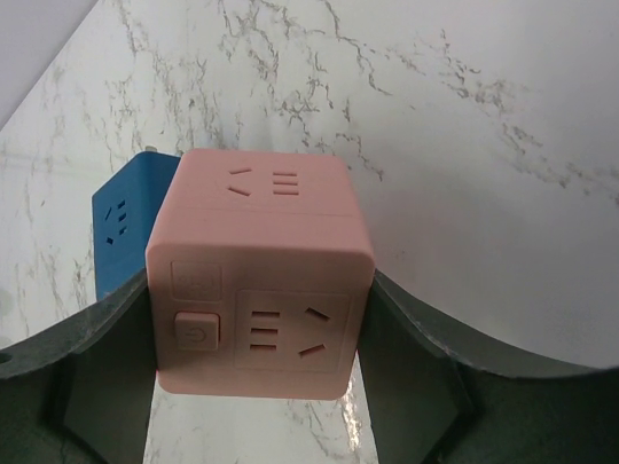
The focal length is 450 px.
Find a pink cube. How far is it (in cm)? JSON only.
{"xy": [261, 265], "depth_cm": 11.2}
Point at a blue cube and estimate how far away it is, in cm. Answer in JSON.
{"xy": [126, 203], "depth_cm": 20.0}
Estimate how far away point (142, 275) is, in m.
0.13
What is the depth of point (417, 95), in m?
0.17
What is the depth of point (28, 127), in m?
0.58
